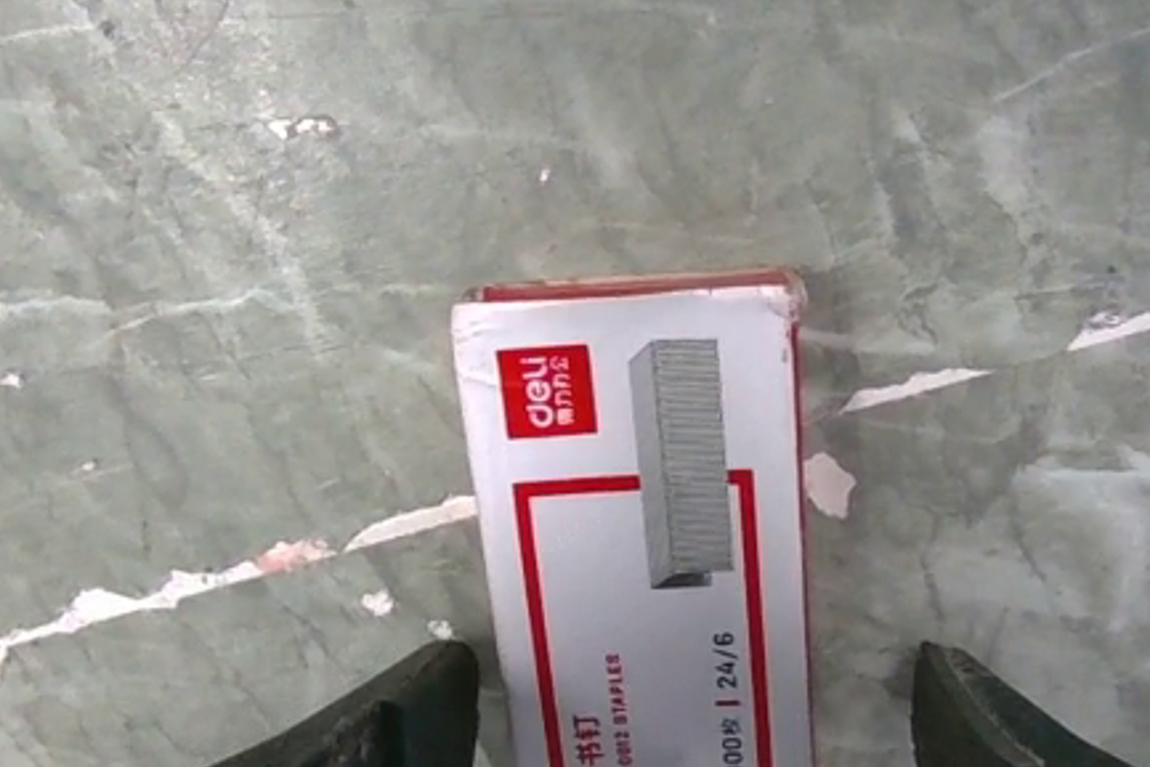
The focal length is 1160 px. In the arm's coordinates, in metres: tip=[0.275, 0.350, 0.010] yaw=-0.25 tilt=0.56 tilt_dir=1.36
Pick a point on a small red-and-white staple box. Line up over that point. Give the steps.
Small red-and-white staple box: at (638, 571)
Going straight down, the gripper lands at: (690, 669)
Offset right in the picture ≈ -0.005 m
Offset up in the picture ≈ 0.018 m
Picture right, in the arm's axes = (cos(yaw), sin(yaw)) = (cos(-0.25), sin(-0.25)) = (0.969, -0.247)
Picture up, in the arm's axes = (-sin(yaw), cos(yaw)) = (0.247, 0.969)
Move = offset right × picture right + offset up × picture up = -0.005 × (0.969, -0.247) + 0.018 × (0.247, 0.969) = (0.000, 0.019) m
Target = tip + move = (0.275, 0.350) + (0.000, 0.019) = (0.275, 0.369) m
Length of the move = √(0.000² + 0.019²) = 0.019 m
Lined up to begin with (within 0.02 m)? 0.019 < 0.02, so yes
